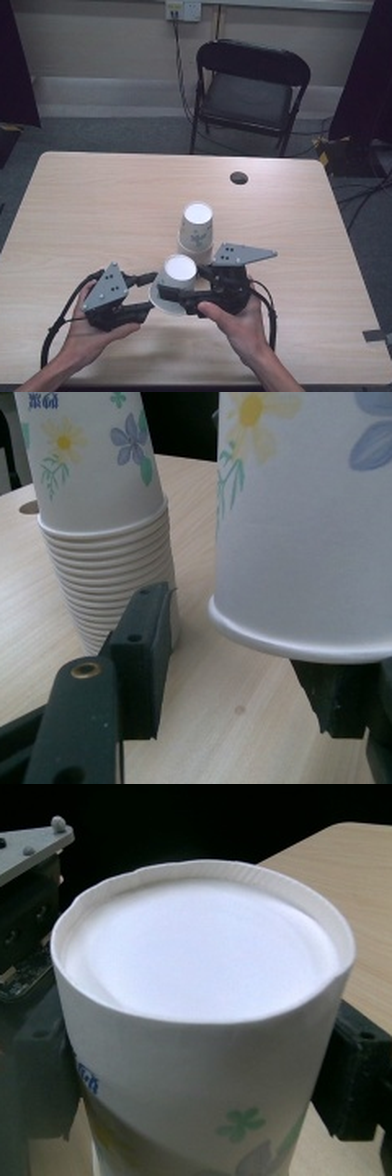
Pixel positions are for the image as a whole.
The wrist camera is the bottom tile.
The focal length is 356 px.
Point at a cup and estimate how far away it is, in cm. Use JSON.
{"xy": [201, 1029], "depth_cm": 5.1}
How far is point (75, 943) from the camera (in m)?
0.071
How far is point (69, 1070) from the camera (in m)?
0.075
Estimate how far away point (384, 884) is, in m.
0.403
